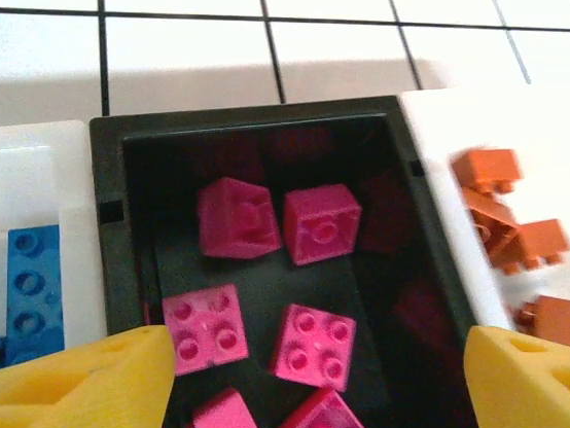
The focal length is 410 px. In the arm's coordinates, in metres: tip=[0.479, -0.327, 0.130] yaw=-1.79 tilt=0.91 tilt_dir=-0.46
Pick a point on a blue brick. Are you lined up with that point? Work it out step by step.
Blue brick: at (31, 278)
Going straight down, the gripper lands at: (248, 360)
Offset right in the picture ≈ -0.092 m
Offset up in the picture ≈ 0.029 m
Picture right, in the arm's axes = (cos(yaw), sin(yaw)) = (cos(-1.79), sin(-1.79)) = (-0.217, -0.976)
Picture up, in the arm's axes = (-sin(yaw), cos(yaw)) = (0.976, -0.217)
Move = offset right · picture right + offset up · picture up = -0.092 · (-0.217, -0.976) + 0.029 · (0.976, -0.217) = (0.048, 0.083) m
Target = tip + move = (0.479, -0.327) + (0.048, 0.083) = (0.527, -0.244) m
Distance to move = √(0.048² + 0.083²) = 0.096 m
Lined up (within 0.02 m)? 0.096 ≥ 0.02, so no
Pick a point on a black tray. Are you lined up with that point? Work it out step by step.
Black tray: at (242, 115)
Going straight down, the gripper lands at: (248, 360)
Offset right in the picture ≈ -0.018 m
Offset up in the picture ≈ 0.081 m
Picture right, in the arm's axes = (cos(yaw), sin(yaw)) = (cos(-1.79), sin(-1.79)) = (-0.217, -0.976)
Picture up, in the arm's axes = (-sin(yaw), cos(yaw)) = (0.976, -0.217)
Move = offset right · picture right + offset up · picture up = -0.018 · (-0.217, -0.976) + 0.081 · (0.976, -0.217) = (0.083, 0.000) m
Target = tip + move = (0.479, -0.327) + (0.083, 0.000) = (0.562, -0.327) m
Distance to move = √(0.083² + 0.000²) = 0.083 m
Lined up (within 0.02 m)? 0.083 ≥ 0.02, so no
